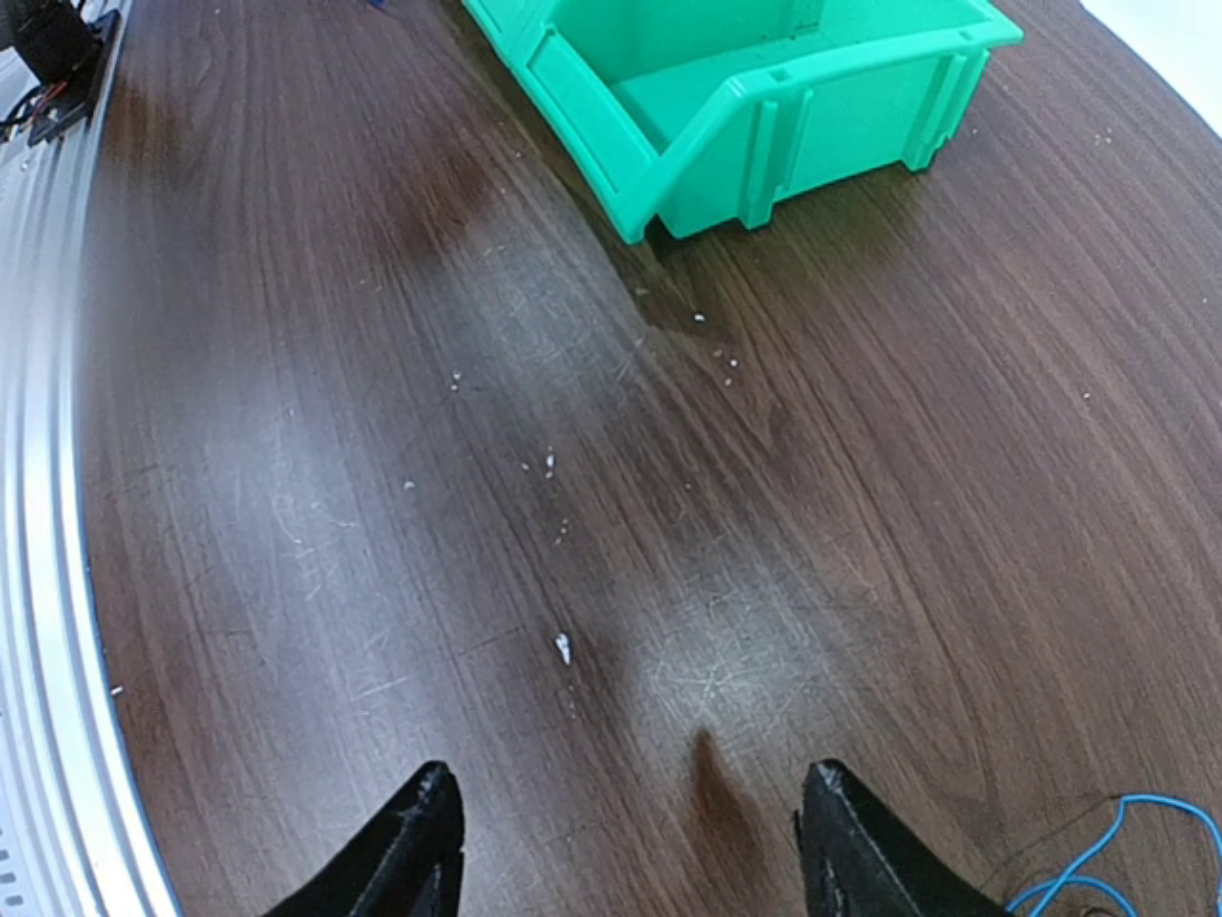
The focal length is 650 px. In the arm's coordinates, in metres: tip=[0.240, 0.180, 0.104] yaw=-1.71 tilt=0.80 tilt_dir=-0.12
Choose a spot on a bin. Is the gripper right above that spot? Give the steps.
Bin: pixel (663, 100)
Going straight down, the gripper lands at: (638, 757)
Offset right in the picture ≈ 0.019 m
Offset up in the picture ≈ 0.271 m
Picture right, in the arm's axes = (cos(yaw), sin(yaw)) = (cos(-1.71), sin(-1.71)) = (-0.139, -0.990)
Picture up, in the arm's axes = (-sin(yaw), cos(yaw)) = (0.990, -0.139)
Move = offset right × picture right + offset up × picture up = 0.019 × (-0.139, -0.990) + 0.271 × (0.990, -0.139) = (0.266, -0.056) m
New position = tip + move = (0.240, 0.180) + (0.266, -0.056) = (0.506, 0.124) m
Length of the move = √(0.266² + (-0.056)²) = 0.272 m
Lined up (within 0.02 m)? 0.272 ≥ 0.02, so no
